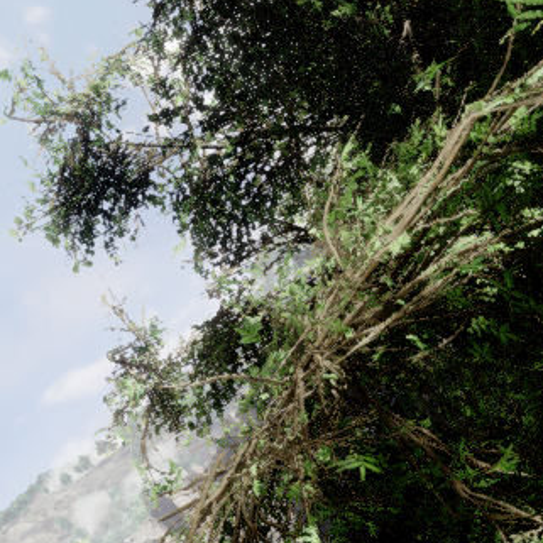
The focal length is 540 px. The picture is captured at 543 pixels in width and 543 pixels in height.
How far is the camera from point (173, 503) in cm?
4687

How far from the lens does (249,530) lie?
67.9 inches

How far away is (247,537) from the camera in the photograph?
1723mm

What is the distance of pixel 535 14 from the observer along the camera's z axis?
1227 mm

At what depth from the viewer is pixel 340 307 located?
4.71ft

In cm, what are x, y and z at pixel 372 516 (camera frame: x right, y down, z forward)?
(28, 66, 143)

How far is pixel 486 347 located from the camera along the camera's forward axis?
143 centimetres

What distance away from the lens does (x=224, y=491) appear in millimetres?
1869

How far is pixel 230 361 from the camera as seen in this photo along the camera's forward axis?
642 cm

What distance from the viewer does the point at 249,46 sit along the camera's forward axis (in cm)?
431

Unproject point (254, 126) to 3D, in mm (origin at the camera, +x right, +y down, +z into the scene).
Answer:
(-137, -1339, 5020)

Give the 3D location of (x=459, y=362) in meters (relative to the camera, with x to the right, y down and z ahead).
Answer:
(2.59, 1.26, 7.18)
